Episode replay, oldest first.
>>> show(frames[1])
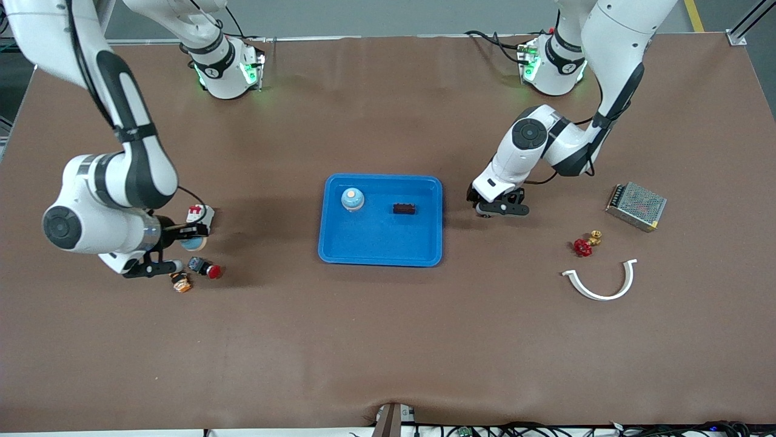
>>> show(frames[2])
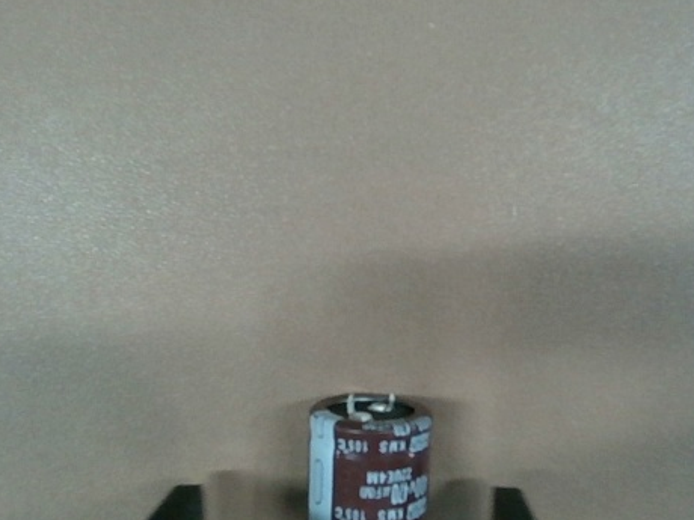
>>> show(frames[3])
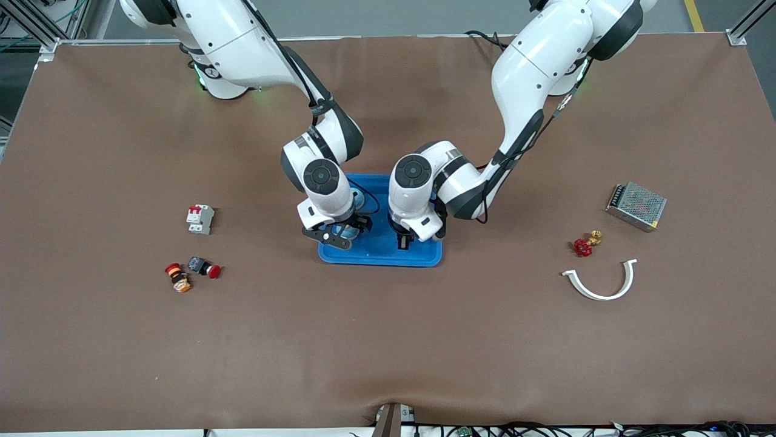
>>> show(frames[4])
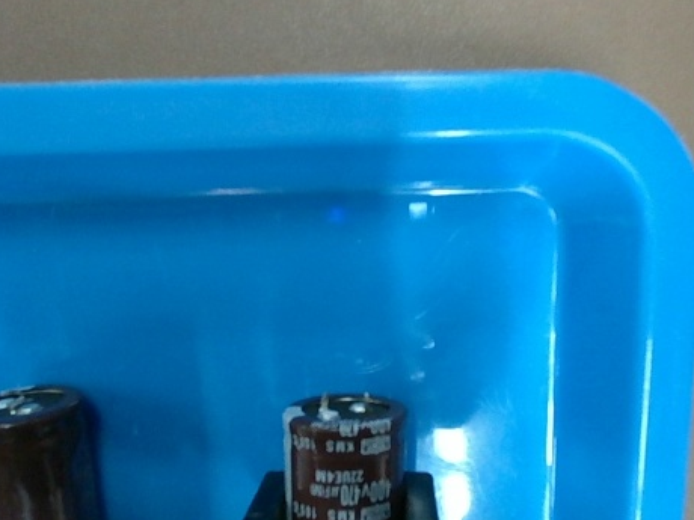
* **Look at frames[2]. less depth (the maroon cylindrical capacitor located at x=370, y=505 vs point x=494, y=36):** The maroon cylindrical capacitor located at x=370, y=505
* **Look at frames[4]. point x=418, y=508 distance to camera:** 0.13 meters
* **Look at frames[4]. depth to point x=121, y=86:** 0.13 meters
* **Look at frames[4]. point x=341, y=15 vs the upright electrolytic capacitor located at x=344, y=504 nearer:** The upright electrolytic capacitor located at x=344, y=504
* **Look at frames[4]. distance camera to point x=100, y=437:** 0.17 meters
